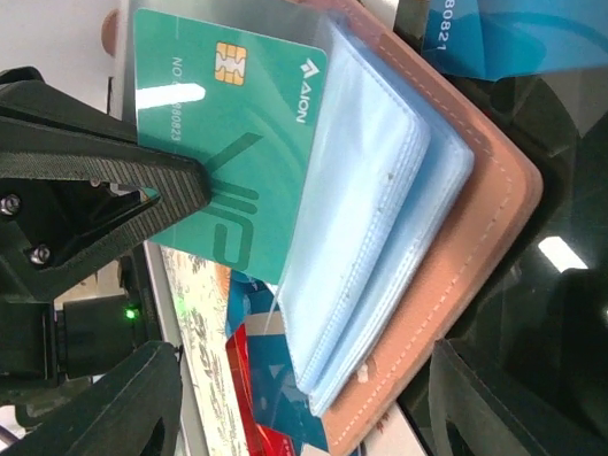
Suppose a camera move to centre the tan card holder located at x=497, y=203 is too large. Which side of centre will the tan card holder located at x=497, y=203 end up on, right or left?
left
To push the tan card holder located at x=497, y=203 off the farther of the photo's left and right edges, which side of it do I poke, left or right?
right
